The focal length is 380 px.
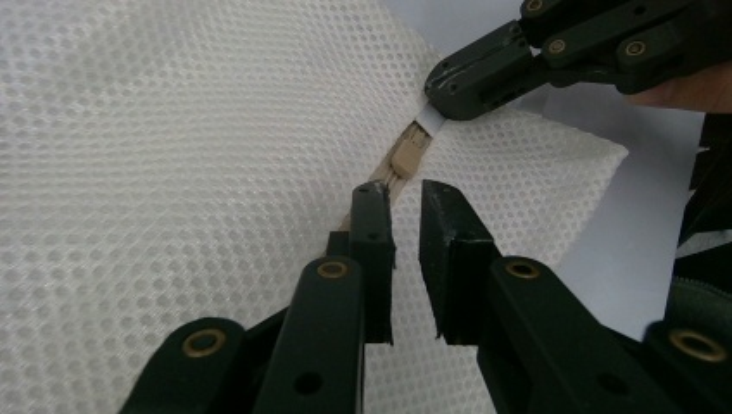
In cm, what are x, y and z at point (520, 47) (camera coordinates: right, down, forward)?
(5.5, -5.7, 13.4)

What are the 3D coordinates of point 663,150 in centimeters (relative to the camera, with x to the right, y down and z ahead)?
(17.1, -3.2, 21.4)

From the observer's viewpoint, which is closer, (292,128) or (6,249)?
(6,249)

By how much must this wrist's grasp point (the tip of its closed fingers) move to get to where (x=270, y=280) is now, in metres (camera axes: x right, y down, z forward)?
(-0.041, 0.022, 0.011)

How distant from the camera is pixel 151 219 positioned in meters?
0.11

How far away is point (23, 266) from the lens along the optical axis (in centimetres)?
10.1

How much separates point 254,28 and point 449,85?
7.8 centimetres

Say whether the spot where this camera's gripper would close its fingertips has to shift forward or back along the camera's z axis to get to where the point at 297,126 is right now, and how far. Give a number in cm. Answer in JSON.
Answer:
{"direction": "forward", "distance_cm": 2.6}

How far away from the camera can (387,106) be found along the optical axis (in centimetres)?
15.4

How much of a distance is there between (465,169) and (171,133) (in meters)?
0.11

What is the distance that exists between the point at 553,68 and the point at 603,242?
9.8cm

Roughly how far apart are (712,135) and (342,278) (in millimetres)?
286

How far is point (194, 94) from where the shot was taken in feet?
0.42

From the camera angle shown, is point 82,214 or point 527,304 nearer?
point 527,304

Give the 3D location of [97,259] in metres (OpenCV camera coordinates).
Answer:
(-0.077, 0.015, 0.107)

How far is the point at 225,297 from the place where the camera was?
11.6cm

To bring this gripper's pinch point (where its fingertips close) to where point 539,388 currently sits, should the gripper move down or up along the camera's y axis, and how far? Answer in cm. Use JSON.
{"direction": "down", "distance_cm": 2.4}

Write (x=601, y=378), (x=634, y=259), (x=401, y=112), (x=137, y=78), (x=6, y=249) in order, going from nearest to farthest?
(x=601, y=378) → (x=6, y=249) → (x=137, y=78) → (x=401, y=112) → (x=634, y=259)

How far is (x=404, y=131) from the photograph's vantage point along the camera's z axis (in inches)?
6.05

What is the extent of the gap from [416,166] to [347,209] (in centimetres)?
3.3

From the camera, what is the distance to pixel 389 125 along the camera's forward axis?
0.15 m

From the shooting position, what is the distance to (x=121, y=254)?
10.9cm

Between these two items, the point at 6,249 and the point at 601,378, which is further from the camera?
the point at 6,249

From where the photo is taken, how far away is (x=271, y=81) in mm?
139

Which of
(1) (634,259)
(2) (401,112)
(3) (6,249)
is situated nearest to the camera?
(3) (6,249)

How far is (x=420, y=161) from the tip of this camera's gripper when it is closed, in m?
0.05

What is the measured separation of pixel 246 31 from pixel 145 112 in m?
0.05
